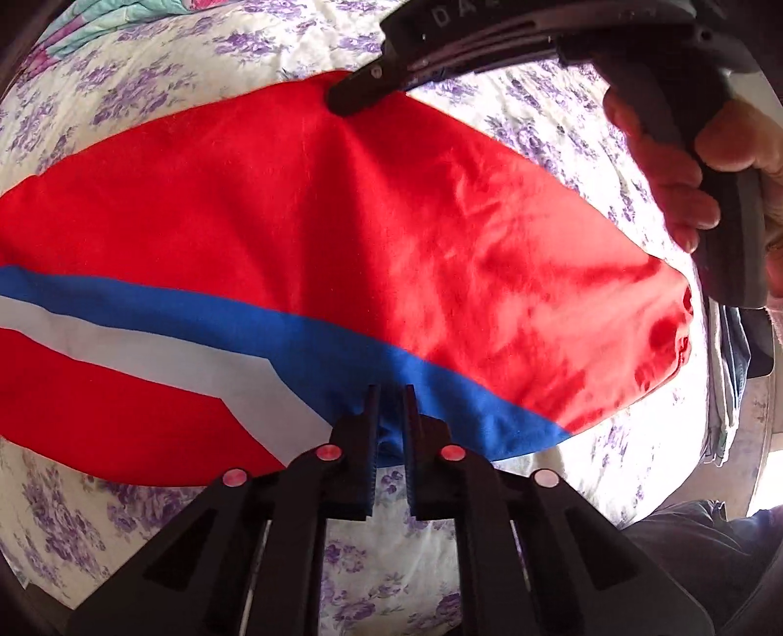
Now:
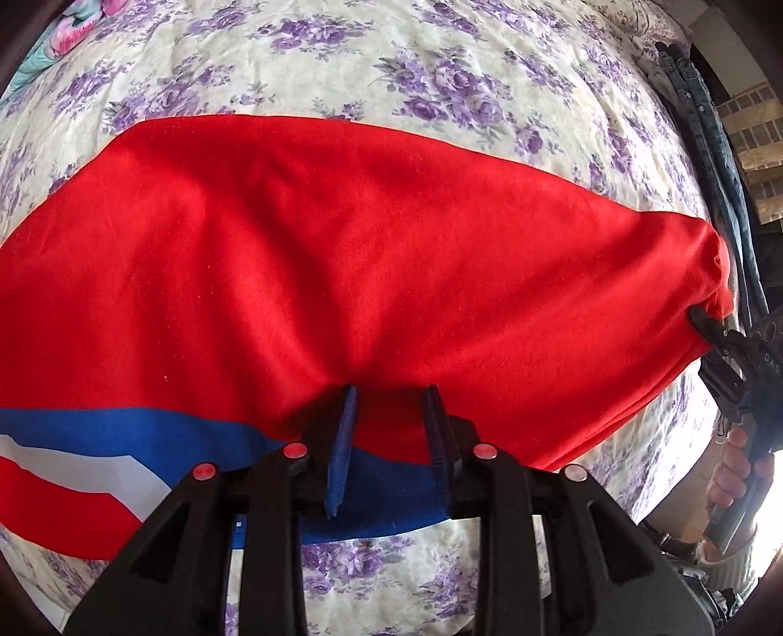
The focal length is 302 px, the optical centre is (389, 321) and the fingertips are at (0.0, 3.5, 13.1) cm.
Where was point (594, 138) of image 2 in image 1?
[611, 195]
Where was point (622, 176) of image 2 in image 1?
[629, 224]
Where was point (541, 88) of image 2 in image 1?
[579, 156]
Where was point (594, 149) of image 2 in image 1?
[611, 202]
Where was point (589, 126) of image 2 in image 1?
[608, 186]
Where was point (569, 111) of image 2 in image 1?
[596, 174]
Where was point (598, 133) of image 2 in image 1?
[614, 192]
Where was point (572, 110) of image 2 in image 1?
[598, 173]
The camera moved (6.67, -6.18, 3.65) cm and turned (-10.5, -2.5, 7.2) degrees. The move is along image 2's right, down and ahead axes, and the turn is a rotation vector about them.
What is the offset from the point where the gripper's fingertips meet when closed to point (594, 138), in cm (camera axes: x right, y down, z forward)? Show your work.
In image 1: (611, 195)
Lens distortion: too large to triangulate
Depth ~ 15.0 cm
Right of the camera ~ 14.8 cm
Down from the camera ~ -13.2 cm
Offset = (right, down, depth) - fingertips = (14.8, -13.2, 15.0) - (0.0, 3.5, 13.1) = (14.8, -16.7, 1.9) cm
Between the fingers? no
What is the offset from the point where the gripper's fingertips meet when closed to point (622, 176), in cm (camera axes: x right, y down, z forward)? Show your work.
In image 1: (629, 224)
Lens distortion: too large to triangulate
Depth ~ 15.8 cm
Right of the camera ~ 17.8 cm
Down from the camera ~ -11.1 cm
Offset = (right, down, depth) - fingertips = (17.8, -11.1, 15.8) - (0.0, 3.5, 13.1) = (17.8, -14.6, 2.7) cm
Between the fingers? no
